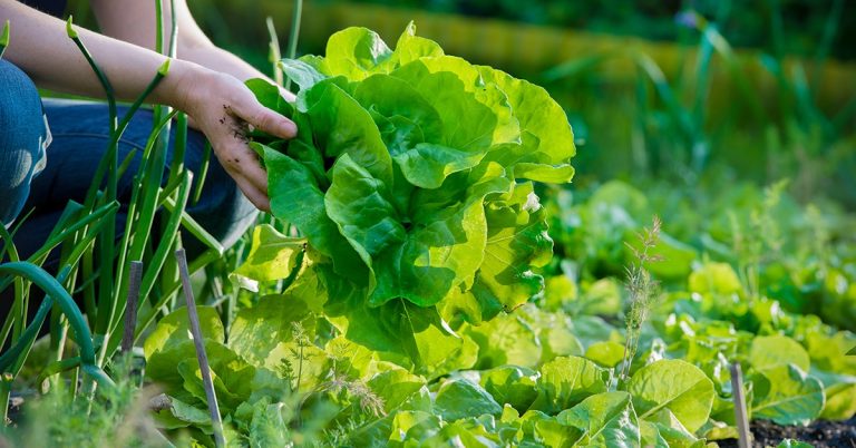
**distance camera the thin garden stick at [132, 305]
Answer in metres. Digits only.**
1.548

